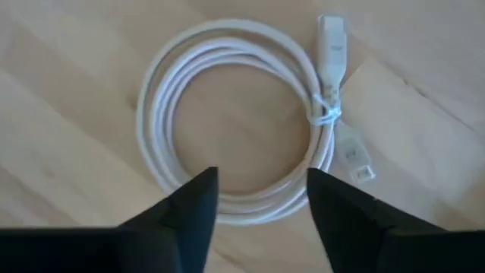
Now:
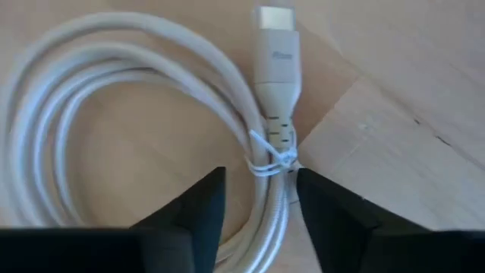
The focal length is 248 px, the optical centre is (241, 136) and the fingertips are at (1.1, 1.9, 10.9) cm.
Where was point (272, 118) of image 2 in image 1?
[327, 86]
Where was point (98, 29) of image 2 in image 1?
[217, 30]
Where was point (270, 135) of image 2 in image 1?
[325, 97]
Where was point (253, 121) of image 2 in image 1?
[315, 88]
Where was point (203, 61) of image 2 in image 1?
[283, 50]
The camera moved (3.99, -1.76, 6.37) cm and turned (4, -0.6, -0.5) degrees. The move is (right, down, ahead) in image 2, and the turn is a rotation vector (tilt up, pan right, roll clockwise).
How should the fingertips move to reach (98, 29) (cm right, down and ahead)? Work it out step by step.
In image 1: (217, 30)
Lens distortion: small
Without the rotation = (217, 30) rotated by (-4, 0.6, 0.5) degrees = (221, 50)
Shift in x = 221 − 98 = 123 px
Pixels from centre = 221 − 241 = -20 px
Depth = (focal length × move right − pixels from centre × move ahead) / shift = (248 × 3.99 − (-20) × 6.37) / 123 = (989.52 − (-127.4)) / 123 = 1116.92 / 123 = 9.1 cm
Right of the camera = (x − centre x) × depth / focal length = (98 − 241) × 9.1 / 248 = -5.2 cm
Down from the camera = (y − centre y) × depth / focal length = (29 − 136) × 9.1 / 248 = -3.9 cm
Offset = (right, down, depth) − fingertips = (-5.2, -3.9, 9.1) − (1.1, 1.9, 10.9) = (-6.3, -5.8, -1.8) cm
Would the fingertips close on that exact spot? no
